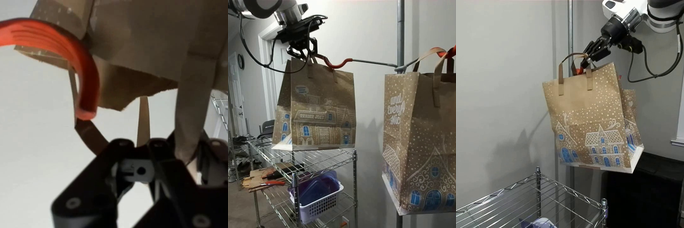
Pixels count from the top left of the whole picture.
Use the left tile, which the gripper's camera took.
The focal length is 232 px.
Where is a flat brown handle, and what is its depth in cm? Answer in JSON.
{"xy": [192, 101], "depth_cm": 12.5}
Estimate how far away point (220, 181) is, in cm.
11.4
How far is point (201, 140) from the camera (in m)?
0.14
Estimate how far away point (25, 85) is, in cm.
47.5
